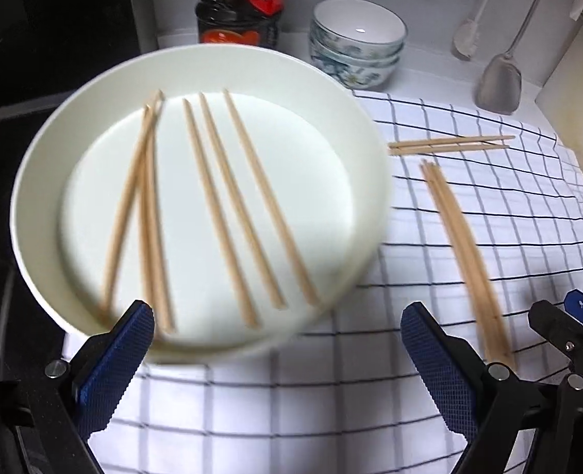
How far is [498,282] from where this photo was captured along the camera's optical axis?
275 mm

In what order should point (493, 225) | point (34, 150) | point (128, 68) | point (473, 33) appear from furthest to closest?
point (473, 33) > point (493, 225) > point (128, 68) > point (34, 150)

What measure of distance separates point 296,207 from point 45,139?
0.229 metres

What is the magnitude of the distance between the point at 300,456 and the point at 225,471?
5.4 cm

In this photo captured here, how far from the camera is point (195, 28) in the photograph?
1.177ft

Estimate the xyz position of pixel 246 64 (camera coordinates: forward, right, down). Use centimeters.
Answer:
(28.2, -4.5, -17.3)

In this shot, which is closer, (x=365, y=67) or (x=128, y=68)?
(x=128, y=68)

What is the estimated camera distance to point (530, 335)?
0.250 metres

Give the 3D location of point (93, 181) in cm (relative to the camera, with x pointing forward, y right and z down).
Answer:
(24.5, -18.0, -4.9)

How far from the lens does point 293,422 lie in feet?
0.659

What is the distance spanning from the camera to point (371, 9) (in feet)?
1.061

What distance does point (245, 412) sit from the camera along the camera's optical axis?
0.201 metres

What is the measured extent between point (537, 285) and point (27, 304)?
0.525 meters

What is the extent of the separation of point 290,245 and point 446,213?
176 millimetres

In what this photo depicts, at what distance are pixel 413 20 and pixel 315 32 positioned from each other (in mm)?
187

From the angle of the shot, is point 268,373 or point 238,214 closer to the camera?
point 268,373

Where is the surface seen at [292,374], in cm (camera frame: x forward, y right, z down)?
(21.9, 0.1, 10.2)

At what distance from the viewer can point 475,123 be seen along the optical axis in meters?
0.367

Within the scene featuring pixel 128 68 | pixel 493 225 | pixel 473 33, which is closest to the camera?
pixel 128 68

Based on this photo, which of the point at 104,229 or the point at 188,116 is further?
the point at 188,116

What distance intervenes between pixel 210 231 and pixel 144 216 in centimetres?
5.5

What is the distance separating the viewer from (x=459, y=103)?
0.414m

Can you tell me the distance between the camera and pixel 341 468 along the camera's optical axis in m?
0.185
